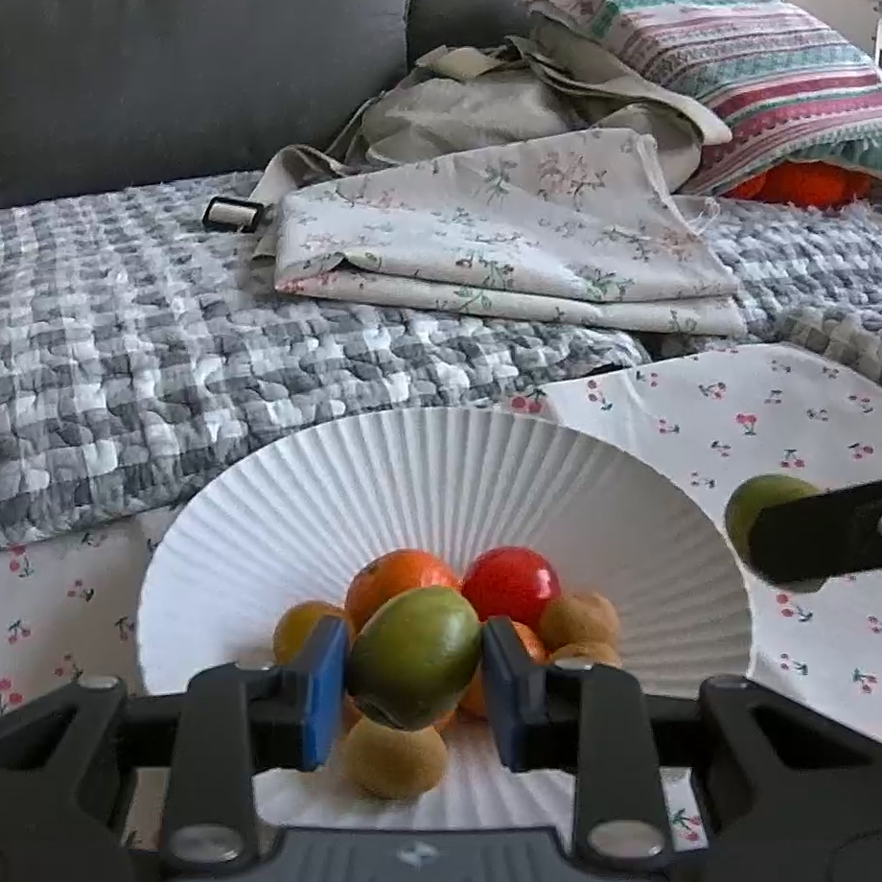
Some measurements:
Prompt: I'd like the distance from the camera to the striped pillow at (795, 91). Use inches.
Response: 20.8 inches

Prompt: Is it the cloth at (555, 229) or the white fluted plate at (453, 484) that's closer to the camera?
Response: the white fluted plate

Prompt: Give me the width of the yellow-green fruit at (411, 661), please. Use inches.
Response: 0.9 inches

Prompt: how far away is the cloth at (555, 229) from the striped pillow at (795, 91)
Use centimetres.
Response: 30.3 centimetres

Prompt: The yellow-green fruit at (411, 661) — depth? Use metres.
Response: 0.138 metres

